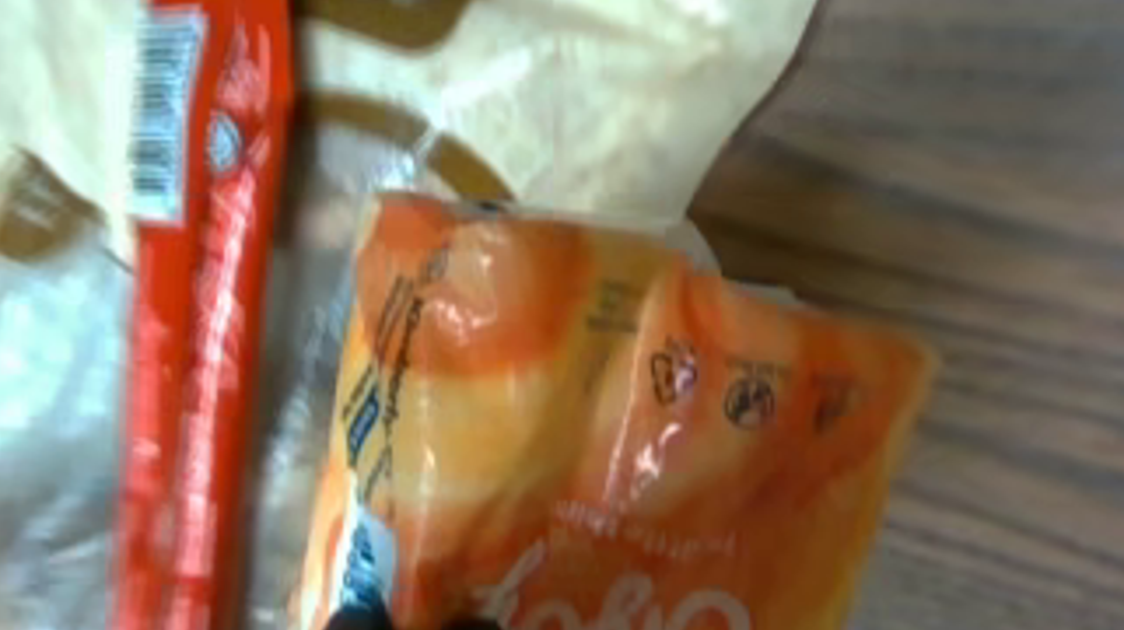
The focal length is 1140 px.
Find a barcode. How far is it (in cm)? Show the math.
Pixel: (173, 33)
Opposite edges: (148, 220), (175, 8)
Apparent size = √((175 - 148)² + (220 - 8)²) = 214 px
Real size ≈ 3.3 cm
Distance = focal length × real size / apparent size = 1140 × 3.3 / 214 = 17.6 cm
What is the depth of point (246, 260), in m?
0.164
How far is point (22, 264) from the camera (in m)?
0.218
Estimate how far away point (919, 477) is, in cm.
16.4
